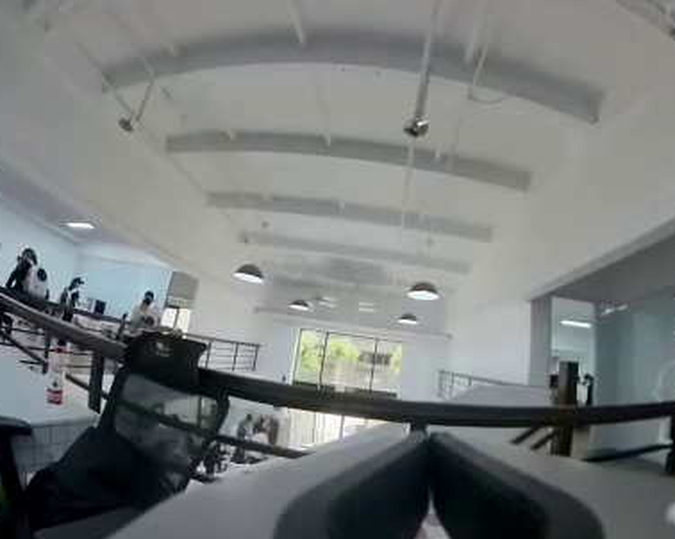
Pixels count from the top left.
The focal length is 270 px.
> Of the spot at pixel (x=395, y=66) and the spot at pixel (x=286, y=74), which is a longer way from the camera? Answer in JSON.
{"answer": "spot at pixel (x=286, y=74)"}
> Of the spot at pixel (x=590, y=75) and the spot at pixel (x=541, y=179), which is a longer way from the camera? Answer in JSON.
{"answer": "spot at pixel (x=541, y=179)"}
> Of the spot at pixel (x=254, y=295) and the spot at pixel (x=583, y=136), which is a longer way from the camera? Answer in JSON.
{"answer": "spot at pixel (x=254, y=295)"}
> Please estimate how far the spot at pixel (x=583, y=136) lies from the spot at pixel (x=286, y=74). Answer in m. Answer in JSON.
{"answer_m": 3.15}
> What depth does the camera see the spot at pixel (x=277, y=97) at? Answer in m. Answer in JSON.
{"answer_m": 3.04}
